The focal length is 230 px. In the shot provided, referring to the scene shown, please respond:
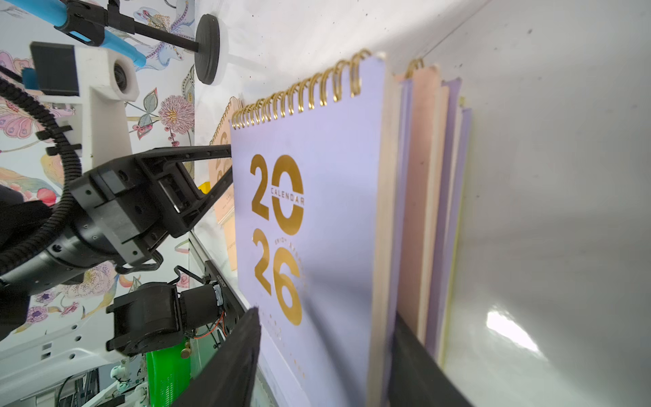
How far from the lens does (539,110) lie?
95 millimetres

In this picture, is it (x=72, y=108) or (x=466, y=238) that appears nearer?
(x=466, y=238)

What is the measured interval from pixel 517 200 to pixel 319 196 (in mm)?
90

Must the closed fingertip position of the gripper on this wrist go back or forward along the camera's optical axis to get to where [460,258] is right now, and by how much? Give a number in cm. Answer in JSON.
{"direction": "forward", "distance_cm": 2.4}

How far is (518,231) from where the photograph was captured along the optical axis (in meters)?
0.101

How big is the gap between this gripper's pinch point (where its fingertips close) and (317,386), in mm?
27

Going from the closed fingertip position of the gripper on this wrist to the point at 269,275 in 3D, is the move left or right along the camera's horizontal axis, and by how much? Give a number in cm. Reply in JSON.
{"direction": "left", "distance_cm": 2.9}

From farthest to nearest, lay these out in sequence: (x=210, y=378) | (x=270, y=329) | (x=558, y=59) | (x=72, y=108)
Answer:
(x=72, y=108) > (x=270, y=329) > (x=558, y=59) > (x=210, y=378)

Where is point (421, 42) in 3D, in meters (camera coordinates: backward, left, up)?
(-0.131, -0.059, 0.082)

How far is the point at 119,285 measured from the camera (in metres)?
0.596

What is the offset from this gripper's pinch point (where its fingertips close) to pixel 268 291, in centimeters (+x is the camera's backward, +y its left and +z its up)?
(-4.0, 3.1, -0.2)

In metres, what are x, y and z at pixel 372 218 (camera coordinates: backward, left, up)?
(-0.066, -0.016, -0.006)

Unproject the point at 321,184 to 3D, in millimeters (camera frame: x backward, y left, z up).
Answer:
(-83, -1, 4)

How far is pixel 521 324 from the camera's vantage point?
101mm

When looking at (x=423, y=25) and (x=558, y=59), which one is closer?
(x=558, y=59)

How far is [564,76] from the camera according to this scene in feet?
0.291

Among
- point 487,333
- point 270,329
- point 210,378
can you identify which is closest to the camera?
point 210,378

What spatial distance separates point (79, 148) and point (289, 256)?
6.98 inches

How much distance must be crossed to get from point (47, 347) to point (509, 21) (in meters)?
0.527

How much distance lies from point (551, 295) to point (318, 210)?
0.102m

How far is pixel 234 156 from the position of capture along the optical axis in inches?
6.53

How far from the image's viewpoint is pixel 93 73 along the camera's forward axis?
0.148 meters

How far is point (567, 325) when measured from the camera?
0.298ft

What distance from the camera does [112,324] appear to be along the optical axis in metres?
0.318

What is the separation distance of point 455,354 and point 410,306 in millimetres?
69

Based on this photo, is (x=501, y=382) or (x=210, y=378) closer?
(x=210, y=378)

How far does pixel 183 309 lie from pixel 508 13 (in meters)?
0.479
